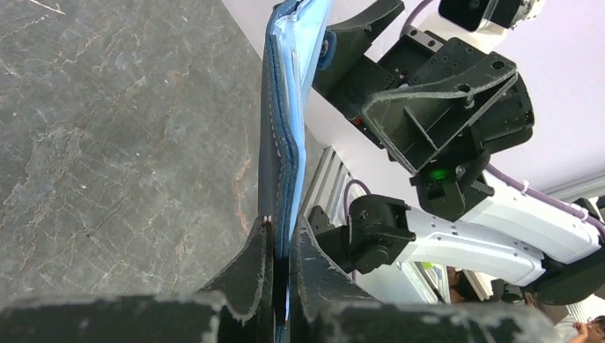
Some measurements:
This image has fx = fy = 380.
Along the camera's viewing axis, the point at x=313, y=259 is 99 mm out.
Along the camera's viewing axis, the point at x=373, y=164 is 815 mm out.
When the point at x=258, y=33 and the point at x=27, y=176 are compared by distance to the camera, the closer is the point at x=27, y=176.
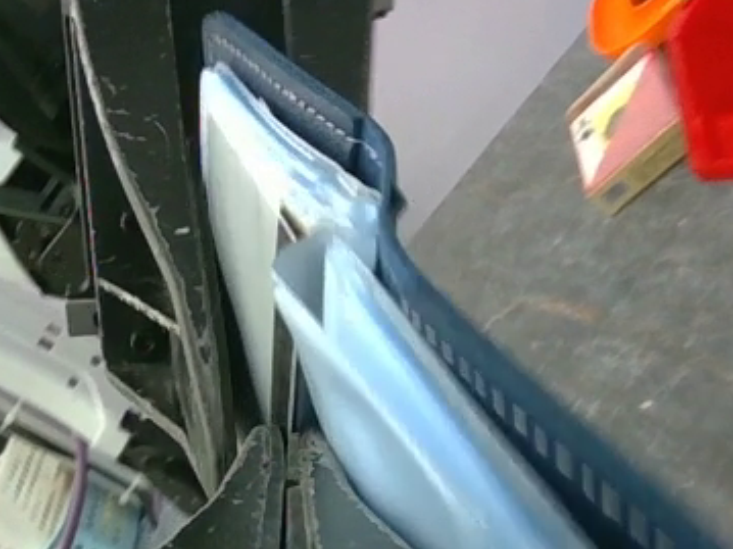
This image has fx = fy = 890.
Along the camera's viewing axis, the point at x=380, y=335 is 116 mm out.
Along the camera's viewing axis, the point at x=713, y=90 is 405 mm out.
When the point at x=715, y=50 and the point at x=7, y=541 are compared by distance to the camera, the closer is the point at x=715, y=50.
